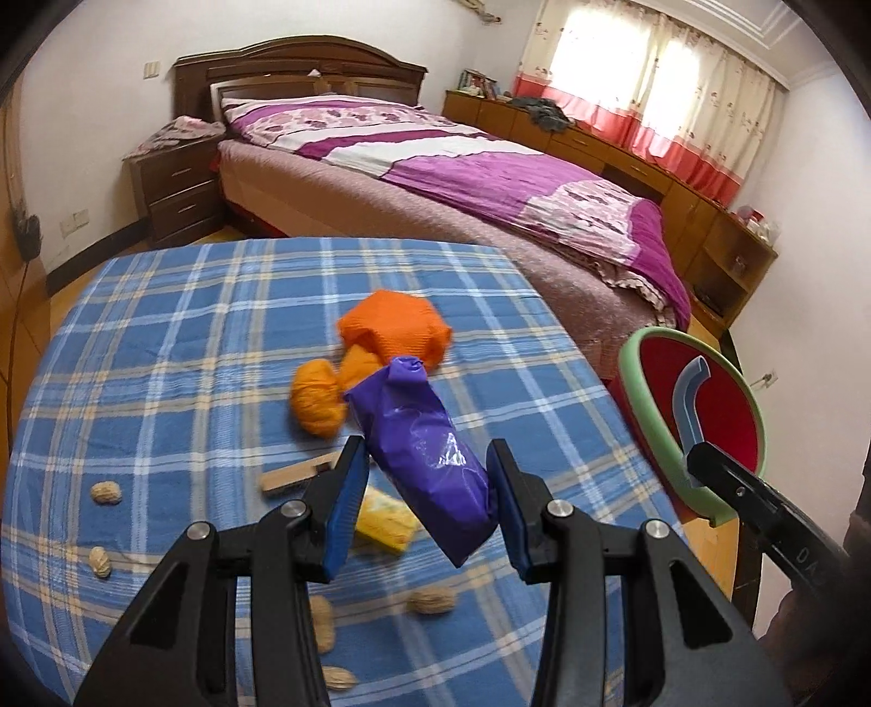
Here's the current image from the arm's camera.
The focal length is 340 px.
What distance is the purple quilt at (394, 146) from the camera at in millimetres?
1077 millimeters
I'm wondering whether the purple wrapper is less wide than 60 millimeters. Answer yes or no.
yes
What's the depth of the purple wrapper in this frame in millimetres?
109 millimeters
dist the purple quilt at (394, 146) to the purple wrapper at (409, 433) in millimetres?
1285 millimeters
